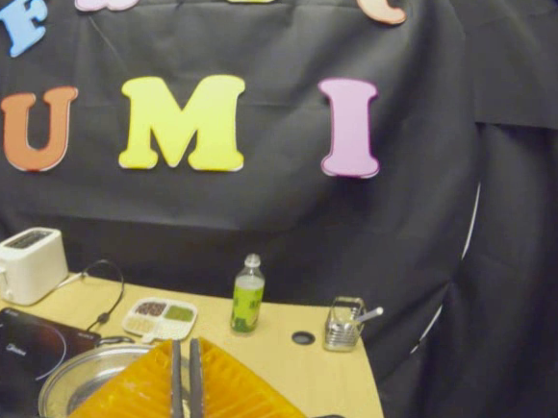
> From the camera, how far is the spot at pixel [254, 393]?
About 9.5cm
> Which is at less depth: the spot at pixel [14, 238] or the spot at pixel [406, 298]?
The spot at pixel [14, 238]
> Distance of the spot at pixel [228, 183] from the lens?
About 82.7cm
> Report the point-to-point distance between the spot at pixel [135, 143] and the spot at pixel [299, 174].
About 47.3cm
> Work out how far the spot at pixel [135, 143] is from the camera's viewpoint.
About 78.5cm
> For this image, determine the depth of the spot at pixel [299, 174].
About 83.7cm
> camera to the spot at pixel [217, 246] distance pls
About 85.2cm
